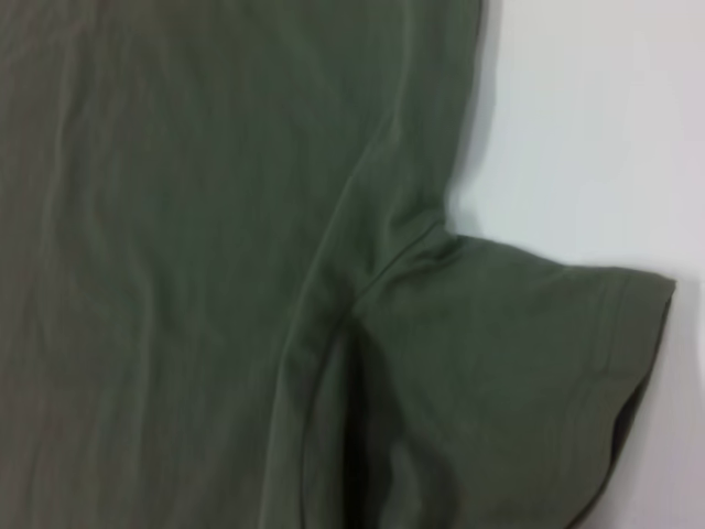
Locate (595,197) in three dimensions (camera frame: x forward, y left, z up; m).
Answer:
(0.245, -0.086, 0.025)

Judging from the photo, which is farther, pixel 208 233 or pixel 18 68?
pixel 18 68

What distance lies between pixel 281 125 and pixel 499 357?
16.1 cm

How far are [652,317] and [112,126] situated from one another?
30.5cm

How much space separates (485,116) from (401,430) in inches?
5.21

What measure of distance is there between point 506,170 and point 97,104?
0.26m

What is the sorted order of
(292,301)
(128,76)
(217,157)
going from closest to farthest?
(292,301)
(217,157)
(128,76)

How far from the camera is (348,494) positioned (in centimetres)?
24.1

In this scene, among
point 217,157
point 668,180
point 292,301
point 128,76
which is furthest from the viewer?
point 128,76

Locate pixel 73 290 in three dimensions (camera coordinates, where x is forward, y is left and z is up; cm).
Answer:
(34.7, 14.7, -1.3)

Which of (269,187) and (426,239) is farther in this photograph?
(269,187)

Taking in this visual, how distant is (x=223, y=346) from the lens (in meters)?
0.29

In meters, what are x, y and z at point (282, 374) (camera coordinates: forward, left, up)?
(0.262, 0.030, -0.043)

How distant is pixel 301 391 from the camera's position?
0.26 metres

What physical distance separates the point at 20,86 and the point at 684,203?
409 mm

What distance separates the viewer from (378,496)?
0.24m

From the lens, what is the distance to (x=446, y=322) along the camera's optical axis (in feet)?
0.82

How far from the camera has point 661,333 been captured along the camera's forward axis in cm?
21.9

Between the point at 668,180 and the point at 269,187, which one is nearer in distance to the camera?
the point at 668,180

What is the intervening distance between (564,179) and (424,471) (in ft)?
0.39

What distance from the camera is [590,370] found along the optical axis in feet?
0.73

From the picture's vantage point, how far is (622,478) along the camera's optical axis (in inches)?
8.27

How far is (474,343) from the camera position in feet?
0.80
